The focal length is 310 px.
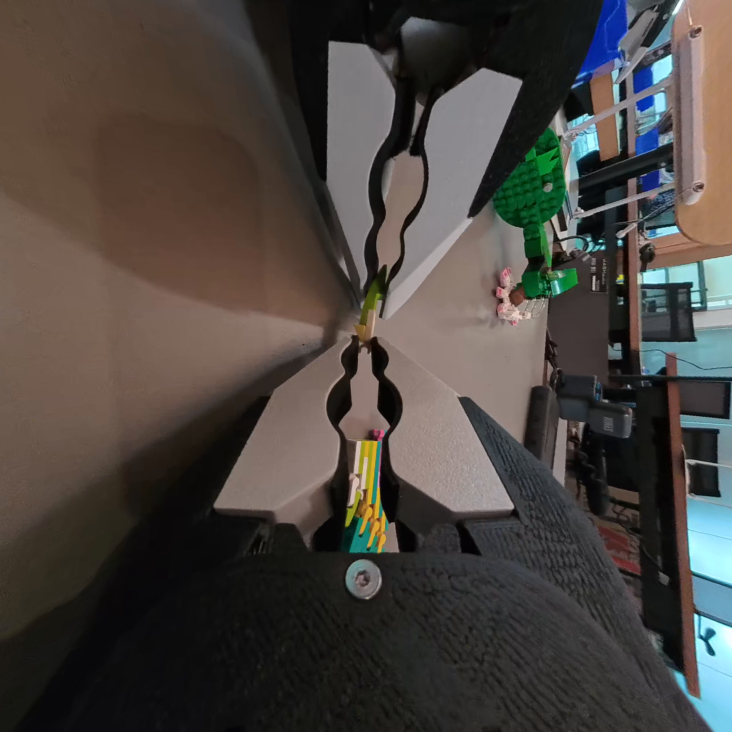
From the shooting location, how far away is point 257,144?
0.417 ft

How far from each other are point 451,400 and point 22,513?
0.385 feet

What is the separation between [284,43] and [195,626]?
0.204 metres

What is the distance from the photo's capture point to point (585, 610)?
49 millimetres

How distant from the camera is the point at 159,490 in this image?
9.9 centimetres

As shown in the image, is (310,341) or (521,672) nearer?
(521,672)

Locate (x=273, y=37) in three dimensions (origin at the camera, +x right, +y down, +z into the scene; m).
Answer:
(-0.040, -0.142, 0.133)

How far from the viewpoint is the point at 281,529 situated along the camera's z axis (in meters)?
0.060

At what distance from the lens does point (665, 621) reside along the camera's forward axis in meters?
1.114

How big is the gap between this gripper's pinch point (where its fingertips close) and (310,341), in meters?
0.027

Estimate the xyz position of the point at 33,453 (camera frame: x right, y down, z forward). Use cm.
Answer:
(-8.6, 2.2, 7.9)

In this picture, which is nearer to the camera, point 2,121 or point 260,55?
point 2,121

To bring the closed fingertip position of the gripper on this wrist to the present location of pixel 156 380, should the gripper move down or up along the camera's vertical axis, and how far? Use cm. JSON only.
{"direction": "down", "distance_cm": 1.8}

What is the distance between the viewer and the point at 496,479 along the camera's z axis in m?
0.070

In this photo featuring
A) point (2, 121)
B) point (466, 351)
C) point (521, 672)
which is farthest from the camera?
point (466, 351)

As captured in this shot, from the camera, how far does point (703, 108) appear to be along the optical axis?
411 mm

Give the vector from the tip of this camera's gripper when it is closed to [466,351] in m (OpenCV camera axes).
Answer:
(0.088, 0.001, 0.114)

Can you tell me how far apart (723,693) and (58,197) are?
4.171 m

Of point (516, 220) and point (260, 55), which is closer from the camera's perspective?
point (260, 55)

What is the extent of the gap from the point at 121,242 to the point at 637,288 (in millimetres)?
2035

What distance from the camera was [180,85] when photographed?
0.348 feet

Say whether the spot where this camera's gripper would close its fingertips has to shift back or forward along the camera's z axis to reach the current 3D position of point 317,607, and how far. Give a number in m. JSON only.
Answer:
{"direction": "back", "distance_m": 0.106}

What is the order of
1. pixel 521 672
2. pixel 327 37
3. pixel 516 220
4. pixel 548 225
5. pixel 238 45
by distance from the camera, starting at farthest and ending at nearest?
pixel 548 225 > pixel 516 220 > pixel 238 45 > pixel 327 37 > pixel 521 672

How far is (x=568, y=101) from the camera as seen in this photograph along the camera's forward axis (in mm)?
651

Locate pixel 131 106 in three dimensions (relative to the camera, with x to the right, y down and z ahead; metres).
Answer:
(-0.073, -0.081, 0.096)

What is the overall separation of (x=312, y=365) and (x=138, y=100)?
0.328 feet

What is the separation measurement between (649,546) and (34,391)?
176.6cm
